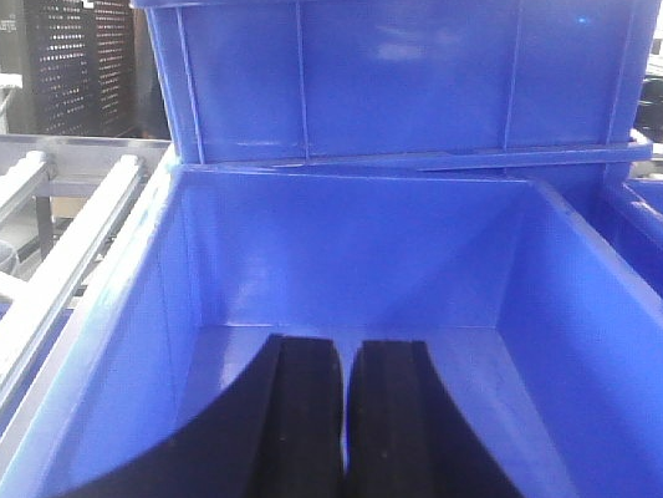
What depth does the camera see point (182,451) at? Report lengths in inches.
3.1 inches

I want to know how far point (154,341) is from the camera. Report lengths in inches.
16.8 inches

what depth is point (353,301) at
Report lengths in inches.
24.4 inches

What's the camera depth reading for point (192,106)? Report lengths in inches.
21.4 inches

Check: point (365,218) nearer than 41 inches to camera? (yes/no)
Yes

